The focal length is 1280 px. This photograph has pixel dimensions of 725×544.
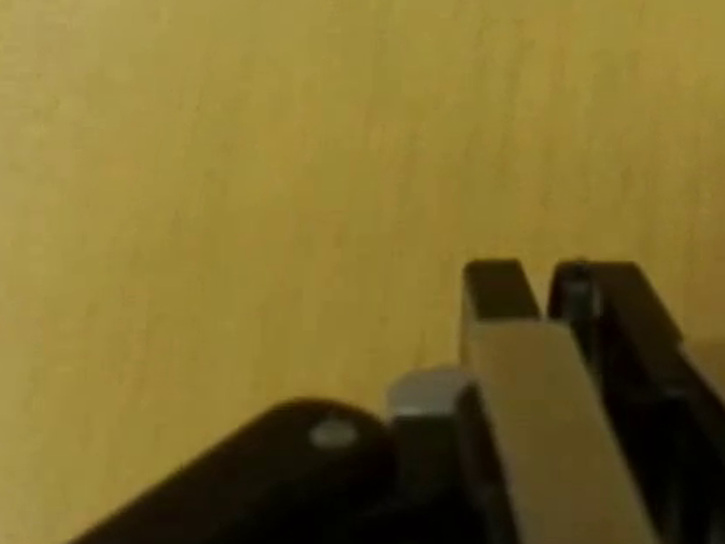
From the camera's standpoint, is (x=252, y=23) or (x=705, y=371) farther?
(x=252, y=23)

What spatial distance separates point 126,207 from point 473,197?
0.088 meters

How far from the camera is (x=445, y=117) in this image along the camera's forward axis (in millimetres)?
300

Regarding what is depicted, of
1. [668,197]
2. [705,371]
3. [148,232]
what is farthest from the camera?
[148,232]

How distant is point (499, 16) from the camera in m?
0.304

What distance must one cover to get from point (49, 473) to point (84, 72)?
0.347 feet

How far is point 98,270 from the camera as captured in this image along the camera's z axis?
0.314 meters

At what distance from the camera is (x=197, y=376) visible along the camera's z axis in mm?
297

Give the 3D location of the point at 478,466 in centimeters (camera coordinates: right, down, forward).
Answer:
(1.0, 1.7, 11.7)

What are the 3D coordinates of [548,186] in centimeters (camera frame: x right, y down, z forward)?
(4.2, -1.9, 28.7)

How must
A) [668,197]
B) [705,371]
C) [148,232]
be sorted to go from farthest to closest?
1. [148,232]
2. [668,197]
3. [705,371]

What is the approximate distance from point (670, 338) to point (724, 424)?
0.023 meters

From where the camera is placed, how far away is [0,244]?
32.4 cm

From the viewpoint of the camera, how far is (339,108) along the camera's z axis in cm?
30.9

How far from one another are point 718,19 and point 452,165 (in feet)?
0.225

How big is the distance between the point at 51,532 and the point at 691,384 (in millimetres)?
195

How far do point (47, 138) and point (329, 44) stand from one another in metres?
0.079

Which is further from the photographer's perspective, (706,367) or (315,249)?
(315,249)

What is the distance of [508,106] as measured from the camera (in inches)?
11.67

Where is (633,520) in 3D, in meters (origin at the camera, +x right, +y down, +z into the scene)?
(0.021, 0.019, 0.102)

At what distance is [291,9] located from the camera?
322mm

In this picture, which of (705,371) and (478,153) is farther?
(478,153)

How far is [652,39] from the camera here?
292 mm
